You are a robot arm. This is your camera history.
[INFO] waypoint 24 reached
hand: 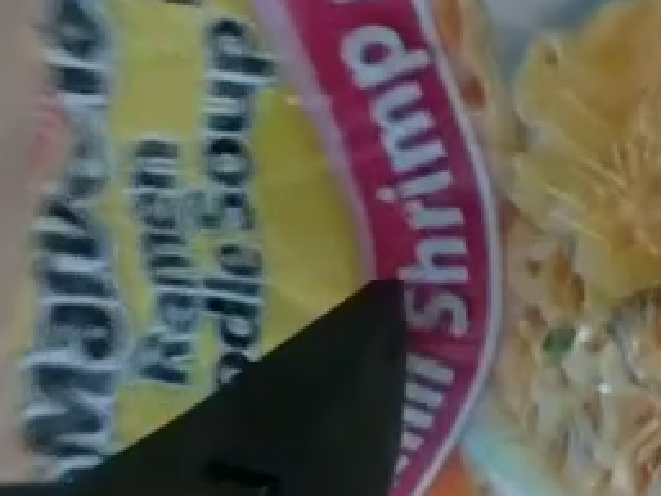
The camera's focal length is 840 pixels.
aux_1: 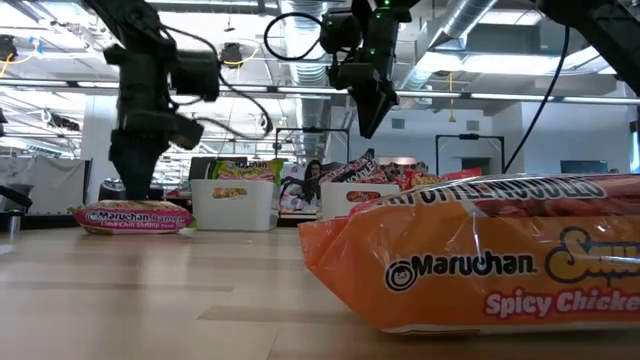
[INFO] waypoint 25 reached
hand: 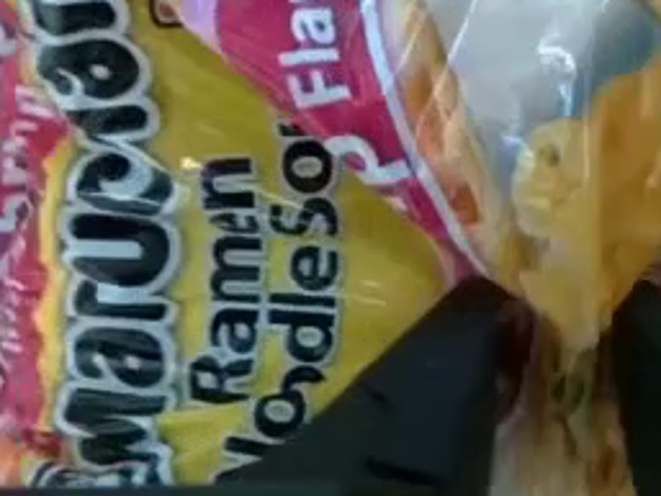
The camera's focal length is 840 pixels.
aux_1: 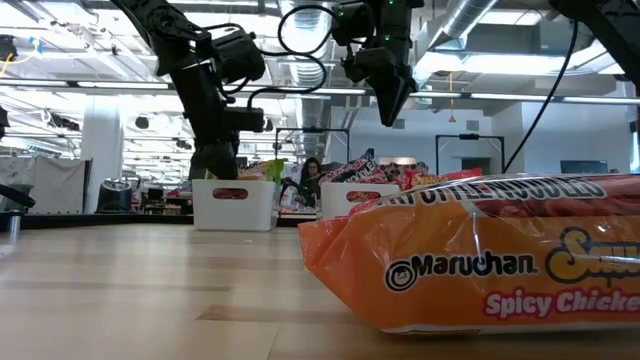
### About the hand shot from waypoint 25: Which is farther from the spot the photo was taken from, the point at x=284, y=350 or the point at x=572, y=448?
The point at x=284, y=350

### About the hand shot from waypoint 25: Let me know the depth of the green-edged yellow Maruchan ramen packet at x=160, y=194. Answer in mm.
118 mm

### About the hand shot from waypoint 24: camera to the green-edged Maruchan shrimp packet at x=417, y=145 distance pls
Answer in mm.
102 mm

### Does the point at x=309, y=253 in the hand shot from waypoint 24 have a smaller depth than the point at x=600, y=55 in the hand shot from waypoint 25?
Nope

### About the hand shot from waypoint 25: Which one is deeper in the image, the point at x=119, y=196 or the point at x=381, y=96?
The point at x=119, y=196

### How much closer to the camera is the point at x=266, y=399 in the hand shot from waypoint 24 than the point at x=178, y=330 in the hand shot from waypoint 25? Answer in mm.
45 mm

